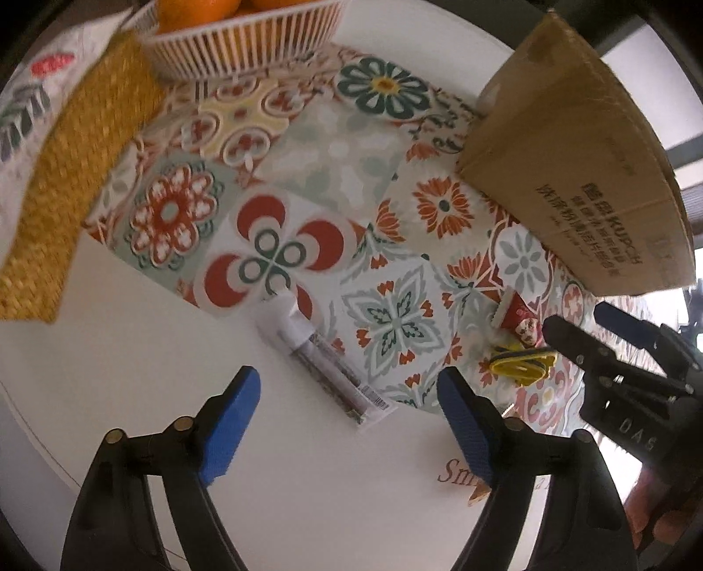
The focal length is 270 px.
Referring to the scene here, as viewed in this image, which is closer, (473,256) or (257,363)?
(257,363)

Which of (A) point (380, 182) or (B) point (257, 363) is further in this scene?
(A) point (380, 182)

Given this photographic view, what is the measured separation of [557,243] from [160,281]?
334mm

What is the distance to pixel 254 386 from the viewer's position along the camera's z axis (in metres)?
0.103

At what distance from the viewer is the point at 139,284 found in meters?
0.156

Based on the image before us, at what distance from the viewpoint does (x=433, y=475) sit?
18.2 centimetres

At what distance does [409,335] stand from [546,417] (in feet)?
0.630

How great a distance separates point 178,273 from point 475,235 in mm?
228

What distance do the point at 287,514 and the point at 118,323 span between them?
200mm

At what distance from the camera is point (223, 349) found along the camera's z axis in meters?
0.165

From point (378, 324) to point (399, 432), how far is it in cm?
8.3

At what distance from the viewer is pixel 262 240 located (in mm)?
174

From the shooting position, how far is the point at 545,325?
0.129 meters

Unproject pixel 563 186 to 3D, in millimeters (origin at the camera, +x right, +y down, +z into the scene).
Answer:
(153, -80, 133)

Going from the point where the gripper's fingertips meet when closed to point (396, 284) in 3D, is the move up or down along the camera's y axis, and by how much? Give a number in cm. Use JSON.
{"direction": "up", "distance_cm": 4.5}

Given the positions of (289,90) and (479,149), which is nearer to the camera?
(479,149)

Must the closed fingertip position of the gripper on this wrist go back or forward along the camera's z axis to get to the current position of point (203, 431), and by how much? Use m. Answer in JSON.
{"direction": "back", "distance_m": 0.064}

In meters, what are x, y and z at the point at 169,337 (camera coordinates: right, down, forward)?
(-0.125, 0.027, 0.159)

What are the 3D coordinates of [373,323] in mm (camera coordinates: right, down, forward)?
(17, 17, 182)

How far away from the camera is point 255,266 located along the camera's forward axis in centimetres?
17.2

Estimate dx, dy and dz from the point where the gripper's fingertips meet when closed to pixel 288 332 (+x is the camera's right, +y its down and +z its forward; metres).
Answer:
(-0.036, -0.014, 0.028)

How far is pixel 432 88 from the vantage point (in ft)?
0.681

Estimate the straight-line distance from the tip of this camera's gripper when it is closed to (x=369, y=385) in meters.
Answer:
0.056

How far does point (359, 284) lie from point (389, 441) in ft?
0.383

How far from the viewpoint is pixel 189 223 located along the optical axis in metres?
0.166
